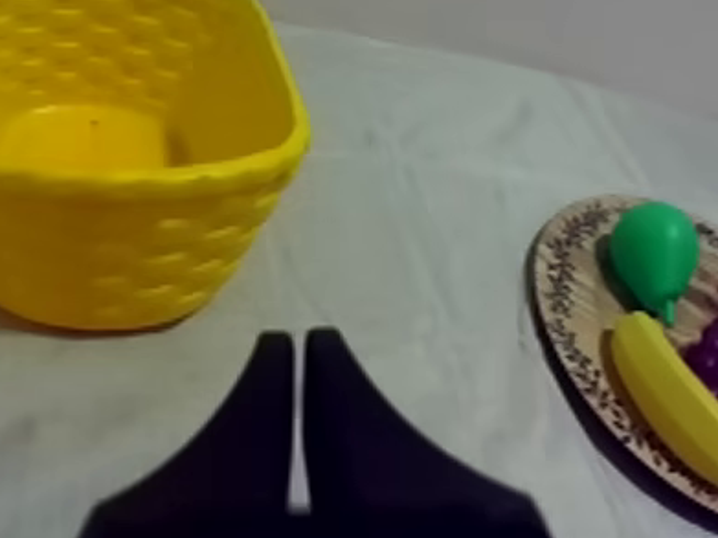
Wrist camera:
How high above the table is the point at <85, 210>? 94 millimeters
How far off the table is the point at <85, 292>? 38 millimeters
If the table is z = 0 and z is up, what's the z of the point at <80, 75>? 27 millimeters
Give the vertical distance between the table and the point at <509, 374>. 0 millimeters
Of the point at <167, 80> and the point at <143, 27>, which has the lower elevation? the point at <167, 80>
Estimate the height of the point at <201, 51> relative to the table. 62 millimeters
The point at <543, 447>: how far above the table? 0 millimeters
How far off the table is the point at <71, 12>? 74 millimeters
